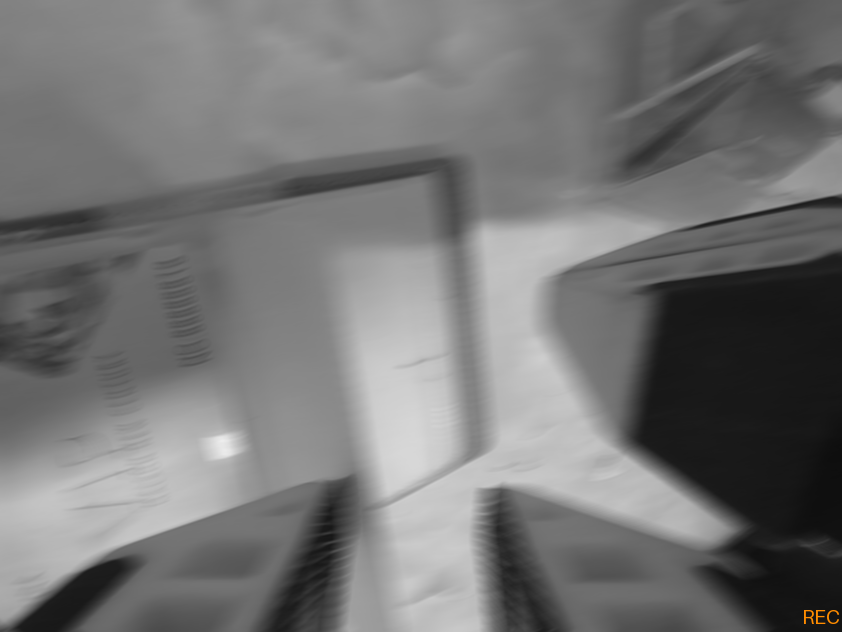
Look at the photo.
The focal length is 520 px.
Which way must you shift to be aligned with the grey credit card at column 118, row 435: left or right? Left, I think.
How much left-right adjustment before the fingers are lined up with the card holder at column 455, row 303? Probably 1.2 centimetres to the right.
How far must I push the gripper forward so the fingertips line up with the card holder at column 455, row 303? The card holder at column 455, row 303: 8.3 centimetres.
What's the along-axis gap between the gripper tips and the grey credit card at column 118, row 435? It's 2.2 centimetres.
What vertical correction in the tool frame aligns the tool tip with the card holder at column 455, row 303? Target offset 0.4 centimetres up.
